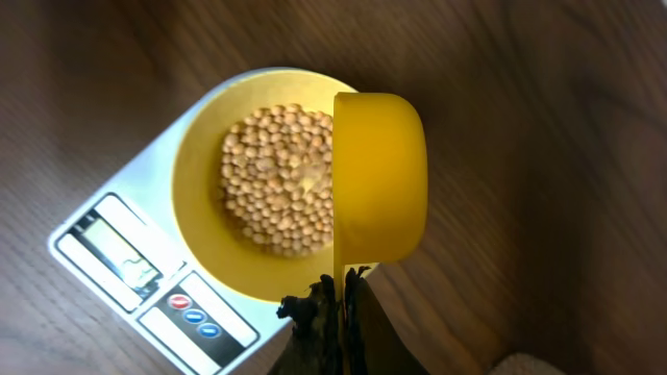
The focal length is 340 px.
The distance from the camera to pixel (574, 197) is 0.295 m.
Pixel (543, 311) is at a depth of 0.301 m.
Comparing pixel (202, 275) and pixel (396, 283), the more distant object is pixel (396, 283).
